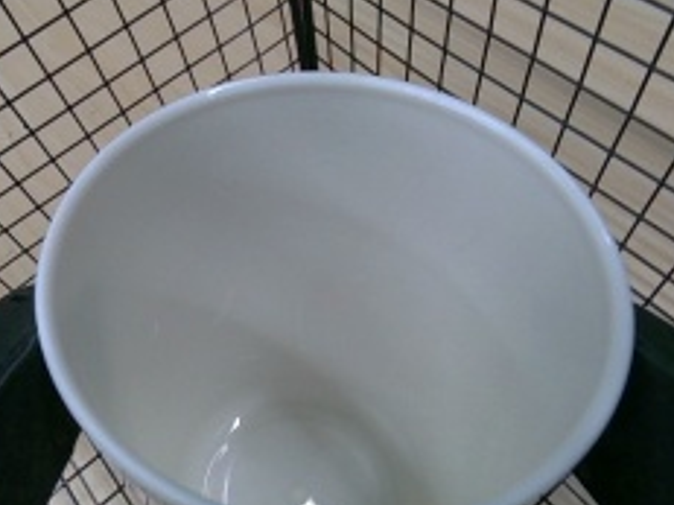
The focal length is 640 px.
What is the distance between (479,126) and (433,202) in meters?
0.014

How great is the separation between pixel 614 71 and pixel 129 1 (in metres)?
0.218

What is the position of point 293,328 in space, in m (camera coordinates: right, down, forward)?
(-0.009, 0.015, 0.122)

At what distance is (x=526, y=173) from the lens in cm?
8.1

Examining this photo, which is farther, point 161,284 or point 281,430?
point 281,430

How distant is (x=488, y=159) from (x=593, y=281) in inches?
0.77

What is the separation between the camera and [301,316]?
119 millimetres

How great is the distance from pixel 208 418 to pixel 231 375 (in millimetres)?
11

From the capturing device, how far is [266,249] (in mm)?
103

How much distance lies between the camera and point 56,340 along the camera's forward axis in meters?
0.064

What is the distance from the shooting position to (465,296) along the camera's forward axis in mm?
99

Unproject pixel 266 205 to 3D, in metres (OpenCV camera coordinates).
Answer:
(-0.011, -0.007, 0.097)

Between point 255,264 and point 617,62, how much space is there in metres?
0.209

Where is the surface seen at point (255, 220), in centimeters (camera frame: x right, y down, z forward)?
(-1.3, -0.5, 9.8)

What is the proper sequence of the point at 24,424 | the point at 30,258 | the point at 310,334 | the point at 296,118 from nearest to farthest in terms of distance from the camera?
the point at 24,424, the point at 296,118, the point at 310,334, the point at 30,258

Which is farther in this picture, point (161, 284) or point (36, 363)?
point (161, 284)

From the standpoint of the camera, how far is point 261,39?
28.3 cm

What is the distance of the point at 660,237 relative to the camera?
22.1 cm

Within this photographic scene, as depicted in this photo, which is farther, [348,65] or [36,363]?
[348,65]

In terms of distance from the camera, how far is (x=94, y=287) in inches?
3.09

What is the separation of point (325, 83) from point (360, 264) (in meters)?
0.032

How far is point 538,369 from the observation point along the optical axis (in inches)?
3.44

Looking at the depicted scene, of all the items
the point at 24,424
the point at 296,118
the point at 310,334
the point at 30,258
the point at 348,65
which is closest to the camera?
the point at 24,424
